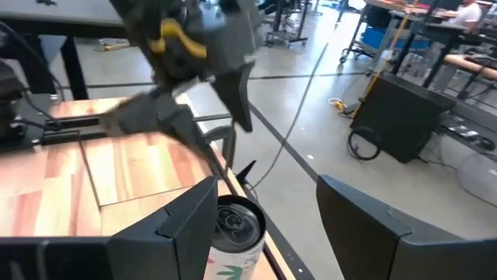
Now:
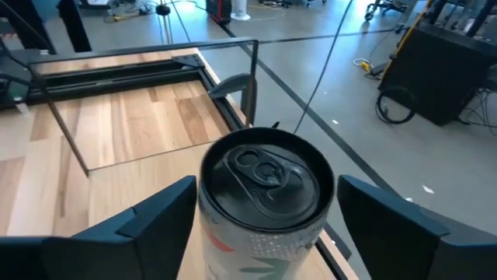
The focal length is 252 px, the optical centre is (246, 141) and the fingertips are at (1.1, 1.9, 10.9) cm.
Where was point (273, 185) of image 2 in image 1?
[234, 228]
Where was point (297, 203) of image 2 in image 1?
[247, 237]
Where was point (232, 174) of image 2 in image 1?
[215, 221]
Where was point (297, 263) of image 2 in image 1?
[247, 269]
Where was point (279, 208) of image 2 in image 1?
[238, 240]
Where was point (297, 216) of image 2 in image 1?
[247, 244]
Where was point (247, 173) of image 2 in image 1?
[222, 222]
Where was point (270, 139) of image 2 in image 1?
[238, 202]
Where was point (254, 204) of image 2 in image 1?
[225, 238]
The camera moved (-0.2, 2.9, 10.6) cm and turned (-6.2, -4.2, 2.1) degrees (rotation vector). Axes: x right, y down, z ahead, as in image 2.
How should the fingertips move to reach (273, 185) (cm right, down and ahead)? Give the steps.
Same point in image 1: (234, 228)
Lens distortion: small, but the shift is too small to rely on once the turn is undone
Depth by eye ≈ 9.6 cm
Right of the camera = (x - centre x) × depth / focal length = (273 - 246) × 9.6 / 252 = 1.0 cm
Down from the camera = (y - centre y) × depth / focal length = (185 - 141) × 9.6 / 252 = 1.7 cm
Offset = (right, down, depth) - fingertips = (1.0, 1.7, 9.6) - (1.1, 1.9, 10.9) = (-0.1, -0.2, -1.3) cm
Between the fingers? yes
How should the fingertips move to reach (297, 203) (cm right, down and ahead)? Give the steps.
Same point in image 1: (247, 237)
Lens distortion: small, but the shift is too small to rely on once the turn is undone
Depth by eye ≈ 9.4 cm
Right of the camera = (x - centre x) × depth / focal length = (297 - 246) × 9.4 / 252 = 1.9 cm
Down from the camera = (y - centre y) × depth / focal length = (203 - 141) × 9.4 / 252 = 2.3 cm
Offset = (right, down, depth) - fingertips = (1.9, 2.3, 9.4) - (1.1, 1.9, 10.9) = (0.8, 0.4, -1.5) cm
Between the fingers? yes
